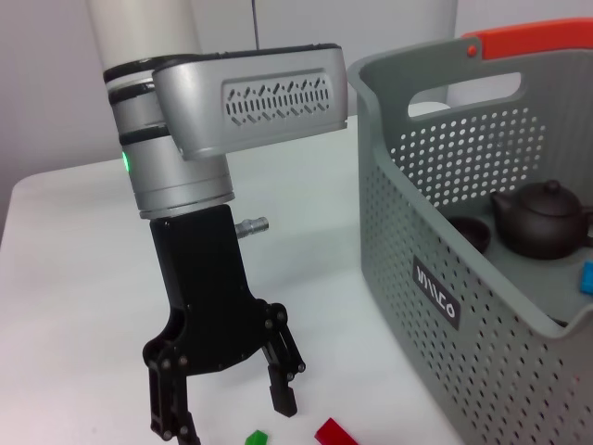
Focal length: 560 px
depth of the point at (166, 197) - 30.4 cm
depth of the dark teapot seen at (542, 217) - 50.5 cm
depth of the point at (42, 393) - 43.9 cm
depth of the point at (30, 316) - 50.8 cm
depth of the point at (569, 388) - 25.9 cm
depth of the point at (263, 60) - 28.0 cm
